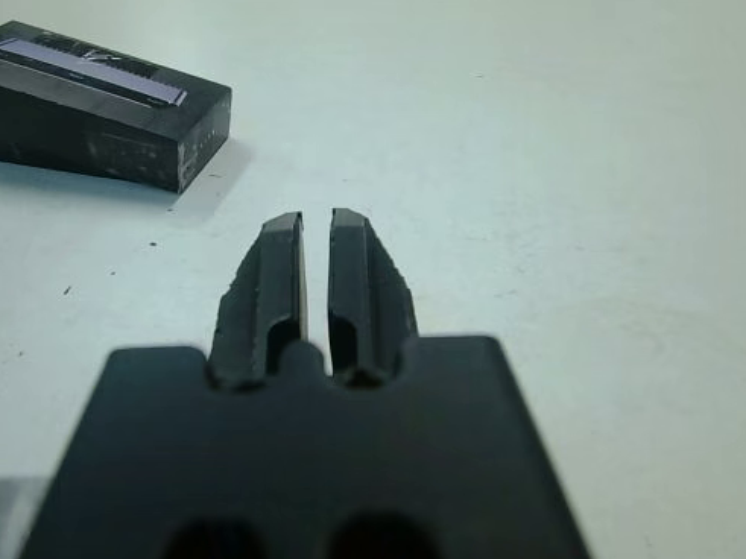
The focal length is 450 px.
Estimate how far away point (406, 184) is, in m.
0.197
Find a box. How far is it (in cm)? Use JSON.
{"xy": [31, 94], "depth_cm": 17.9}
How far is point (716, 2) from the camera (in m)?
0.439
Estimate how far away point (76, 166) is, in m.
0.197
